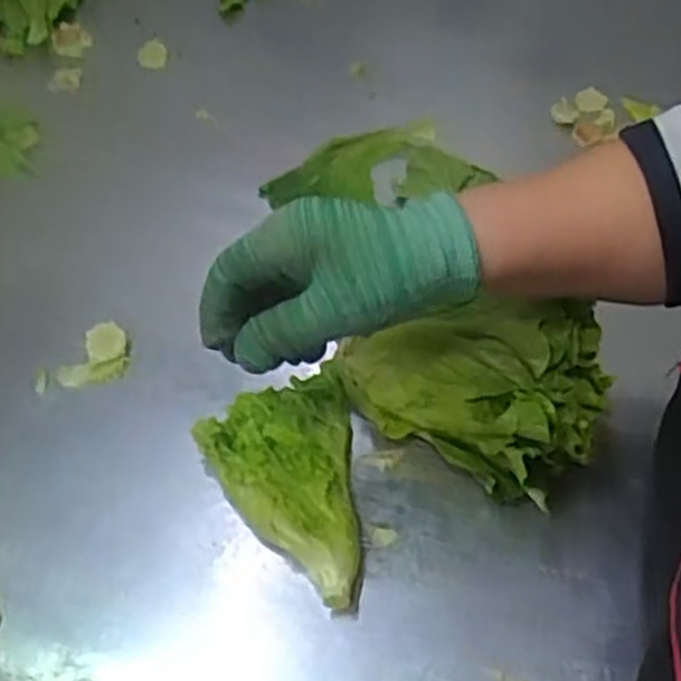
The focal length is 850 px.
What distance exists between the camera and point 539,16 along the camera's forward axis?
1269 millimetres

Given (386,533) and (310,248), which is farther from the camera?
(386,533)

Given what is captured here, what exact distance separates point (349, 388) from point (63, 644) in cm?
21.4

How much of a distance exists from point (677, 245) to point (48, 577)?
387 millimetres

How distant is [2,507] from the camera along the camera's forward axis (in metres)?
0.52

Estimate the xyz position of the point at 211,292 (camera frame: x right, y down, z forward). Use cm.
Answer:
(-5.5, -2.1, 37.7)

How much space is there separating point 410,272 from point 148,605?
259 millimetres

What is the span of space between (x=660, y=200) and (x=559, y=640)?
0.794ft

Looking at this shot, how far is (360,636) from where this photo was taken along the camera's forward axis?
47.3 cm

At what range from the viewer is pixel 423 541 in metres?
0.49

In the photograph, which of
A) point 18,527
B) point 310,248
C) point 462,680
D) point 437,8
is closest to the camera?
point 310,248

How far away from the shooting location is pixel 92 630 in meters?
0.49

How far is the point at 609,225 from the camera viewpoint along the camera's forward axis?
0.39 meters

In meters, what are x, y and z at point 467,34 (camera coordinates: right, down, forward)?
(0.207, -0.492, 1.342)

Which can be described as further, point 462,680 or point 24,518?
point 24,518

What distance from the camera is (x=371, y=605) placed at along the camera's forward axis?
47.8 cm

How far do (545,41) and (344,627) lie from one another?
3.714 feet

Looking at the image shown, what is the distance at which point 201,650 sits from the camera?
47.9 centimetres

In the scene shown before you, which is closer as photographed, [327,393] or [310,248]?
[310,248]

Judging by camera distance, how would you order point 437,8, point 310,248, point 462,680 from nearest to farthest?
point 310,248
point 462,680
point 437,8

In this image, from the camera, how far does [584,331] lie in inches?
18.89

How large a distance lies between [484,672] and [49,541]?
0.852 ft

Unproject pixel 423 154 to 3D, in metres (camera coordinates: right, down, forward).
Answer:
(0.061, -0.134, 0.606)
